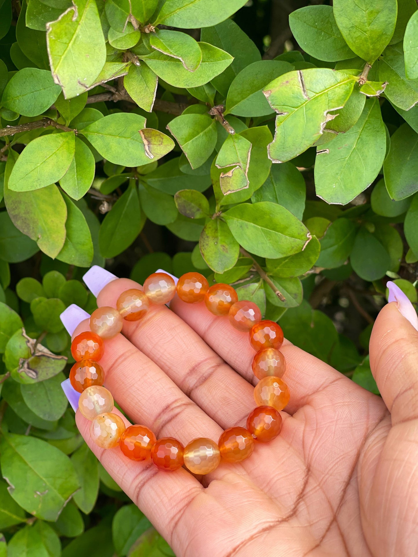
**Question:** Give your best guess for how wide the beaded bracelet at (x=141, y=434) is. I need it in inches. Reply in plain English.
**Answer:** The beaded bracelet at (x=141, y=434) is approximately 2.5 inches in width.

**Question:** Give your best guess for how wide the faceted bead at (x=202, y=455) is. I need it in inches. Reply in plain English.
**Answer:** The faceted bead at (x=202, y=455) is approximately 0.4 inches in width.

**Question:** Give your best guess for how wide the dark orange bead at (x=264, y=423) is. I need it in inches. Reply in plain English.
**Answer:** The dark orange bead at (x=264, y=423) is approximately 0.4 inches in width.

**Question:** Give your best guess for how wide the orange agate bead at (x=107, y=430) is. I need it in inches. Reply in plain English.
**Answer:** The orange agate bead at (x=107, y=430) is approximately 0.4 inches in width.

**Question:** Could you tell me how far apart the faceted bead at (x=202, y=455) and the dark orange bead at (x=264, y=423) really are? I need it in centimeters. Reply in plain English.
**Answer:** The distance separating the faceted bead at (x=202, y=455) and the dark orange bead at (x=264, y=423) is roughly 2.0 centimeters.

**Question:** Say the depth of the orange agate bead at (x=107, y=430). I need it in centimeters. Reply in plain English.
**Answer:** Measured from the camera, the orange agate bead at (x=107, y=430) is 20.2 centimeters away.

